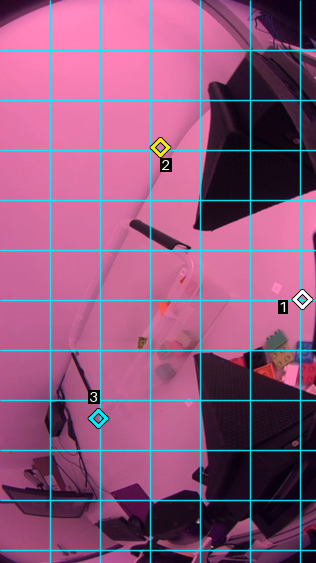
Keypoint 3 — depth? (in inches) ~22.7 inches
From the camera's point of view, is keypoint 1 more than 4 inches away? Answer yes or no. yes
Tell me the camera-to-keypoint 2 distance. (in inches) ~20.2 inches
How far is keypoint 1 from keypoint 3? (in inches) ~26.9 inches
